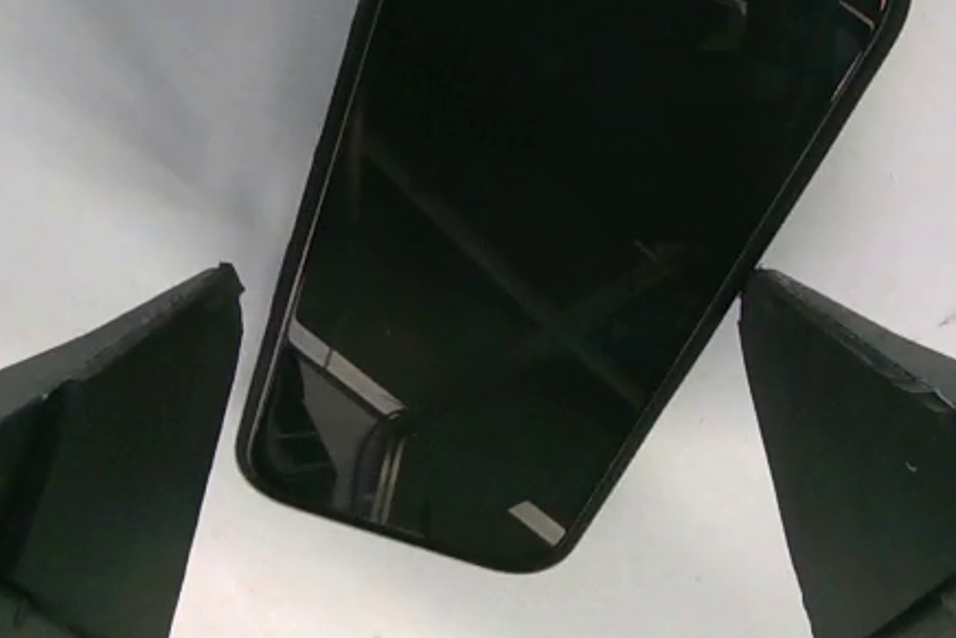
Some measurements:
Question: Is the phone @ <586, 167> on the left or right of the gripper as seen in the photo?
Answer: right

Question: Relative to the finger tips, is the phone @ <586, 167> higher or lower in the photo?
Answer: higher

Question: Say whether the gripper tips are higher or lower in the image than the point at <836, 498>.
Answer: higher

